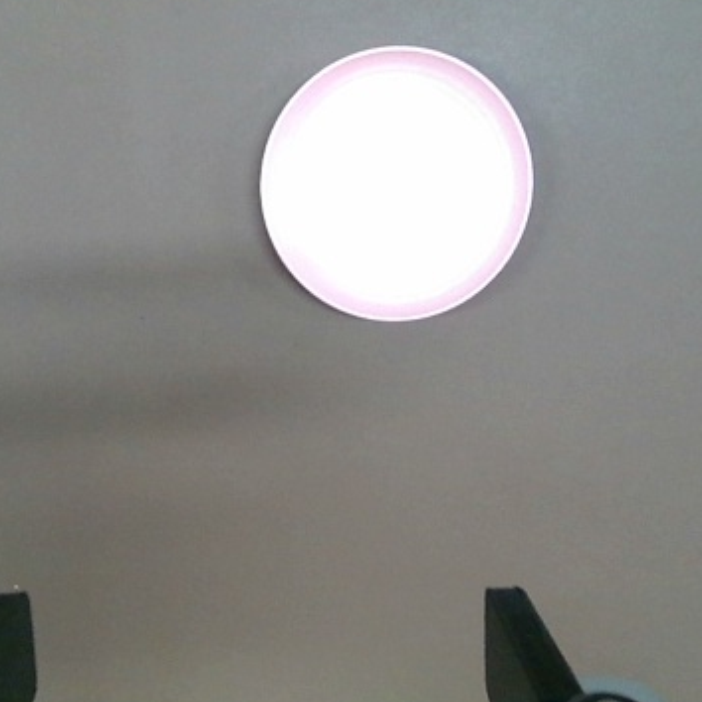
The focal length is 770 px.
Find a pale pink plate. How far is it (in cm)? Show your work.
Position in the image: (395, 165)
Opposite edges: (397, 48), (397, 320)
Span in pixels = 320 - 48 = 272 px
Real span: about 19.7 cm
Depth = focal length * real span / span in pixels = 770 * 19.7 / 272 = 55.8 cm
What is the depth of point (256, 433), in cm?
62.1
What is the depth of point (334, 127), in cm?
55.6
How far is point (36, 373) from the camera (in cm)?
61.5
